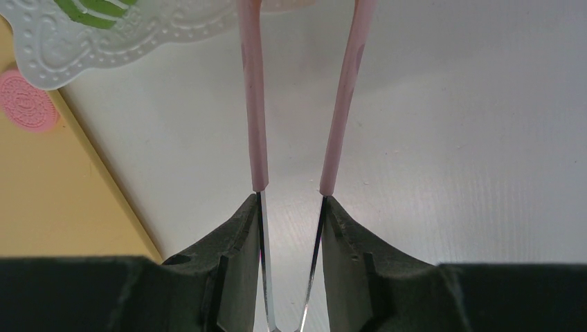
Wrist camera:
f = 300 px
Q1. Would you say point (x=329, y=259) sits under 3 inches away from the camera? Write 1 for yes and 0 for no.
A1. 0

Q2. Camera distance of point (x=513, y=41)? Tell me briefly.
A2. Roughly 6.6 inches.

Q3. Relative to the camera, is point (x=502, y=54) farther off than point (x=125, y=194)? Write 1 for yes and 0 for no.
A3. 0

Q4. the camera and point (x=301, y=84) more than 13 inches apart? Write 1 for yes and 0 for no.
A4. 0

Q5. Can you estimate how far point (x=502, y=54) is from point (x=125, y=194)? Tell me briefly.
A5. My estimate is 10.9 inches.

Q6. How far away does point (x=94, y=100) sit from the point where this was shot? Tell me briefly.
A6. About 8.3 inches.

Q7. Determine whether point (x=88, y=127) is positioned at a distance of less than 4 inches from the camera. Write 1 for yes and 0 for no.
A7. 0

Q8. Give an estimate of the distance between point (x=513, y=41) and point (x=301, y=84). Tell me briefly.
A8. Straight line: 4.9 inches.

